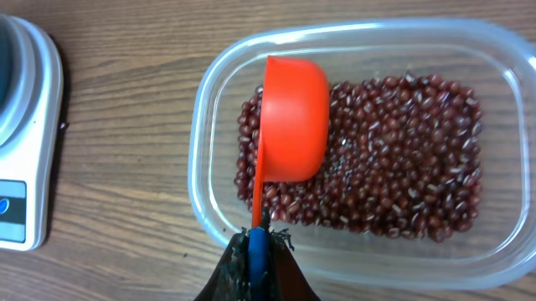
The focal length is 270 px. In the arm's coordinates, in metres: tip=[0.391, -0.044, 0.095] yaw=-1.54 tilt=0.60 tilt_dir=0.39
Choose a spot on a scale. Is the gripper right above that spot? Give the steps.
Scale: at (30, 62)
Spot straight below the gripper: (294, 220)
Error right in the picture ≈ -0.233 m
Error up in the picture ≈ 0.127 m
Picture right, in the arm's axes = (cos(yaw), sin(yaw)) = (cos(-1.54), sin(-1.54)) = (0.031, -1.000)
Picture up, in the arm's axes = (-sin(yaw), cos(yaw)) = (1.000, 0.031)
Move = error right × picture right + error up × picture up = -0.233 × (0.031, -1.000) + 0.127 × (1.000, 0.031) = (0.120, 0.237) m
Target = tip + move = (0.391, -0.044) + (0.120, 0.237) = (0.511, 0.193) m
Length of the move = √(0.120² + 0.237²) = 0.266 m
Lined up (within 0.02 m)? 0.266 ≥ 0.02, so no
